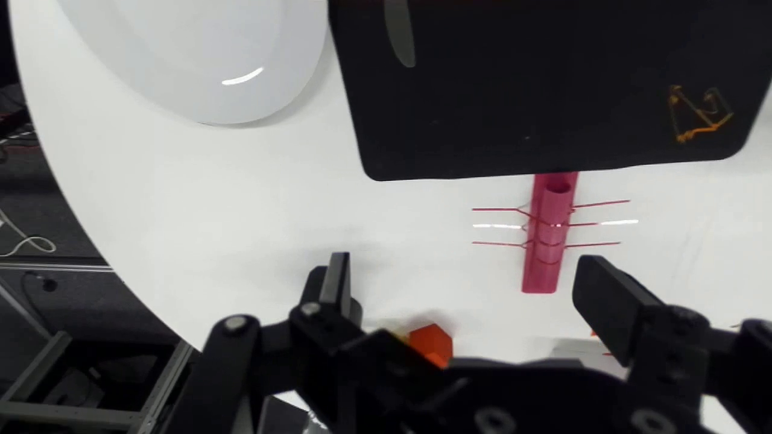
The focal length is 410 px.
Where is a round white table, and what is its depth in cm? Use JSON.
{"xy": [242, 199], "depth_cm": 51.9}
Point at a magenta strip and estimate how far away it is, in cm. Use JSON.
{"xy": [543, 277], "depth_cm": 50.2}
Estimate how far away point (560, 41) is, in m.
0.353
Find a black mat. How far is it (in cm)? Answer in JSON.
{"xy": [512, 120], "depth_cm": 40.2}
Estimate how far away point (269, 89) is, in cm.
40.0
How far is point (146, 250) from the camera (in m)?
0.609
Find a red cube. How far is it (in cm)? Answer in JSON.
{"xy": [431, 343], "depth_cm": 61.2}
